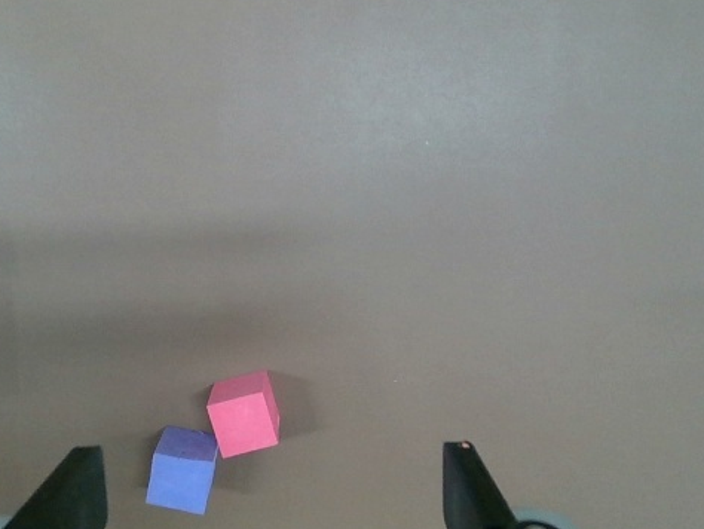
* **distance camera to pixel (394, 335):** 63.1cm.
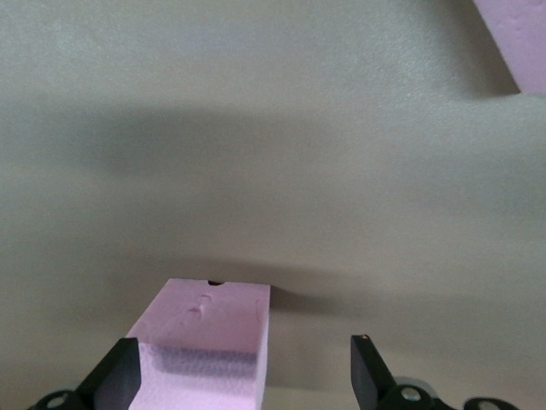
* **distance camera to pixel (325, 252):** 20.1cm.
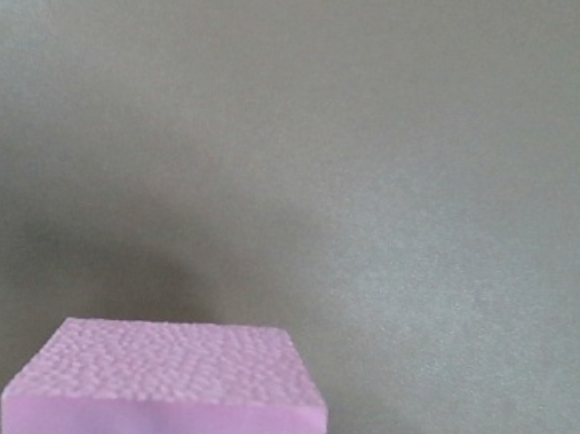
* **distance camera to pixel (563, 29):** 24.6cm.
